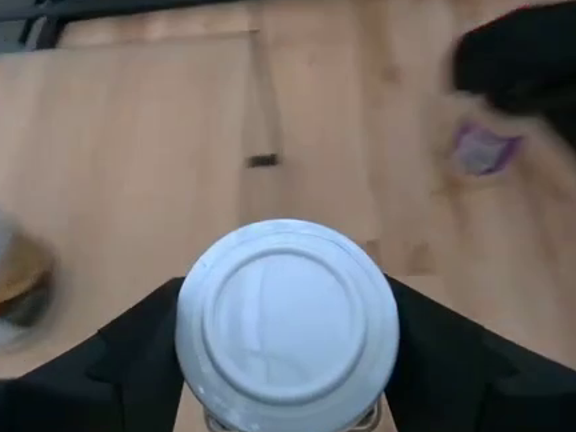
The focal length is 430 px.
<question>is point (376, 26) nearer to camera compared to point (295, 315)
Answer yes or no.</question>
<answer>no</answer>
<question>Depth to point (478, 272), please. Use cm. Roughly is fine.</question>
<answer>35 centimeters</answer>
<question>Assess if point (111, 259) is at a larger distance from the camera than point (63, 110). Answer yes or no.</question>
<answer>no</answer>
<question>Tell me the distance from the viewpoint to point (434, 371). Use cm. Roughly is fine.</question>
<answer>8 centimeters</answer>
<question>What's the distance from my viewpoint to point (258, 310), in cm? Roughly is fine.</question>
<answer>8 centimeters</answer>
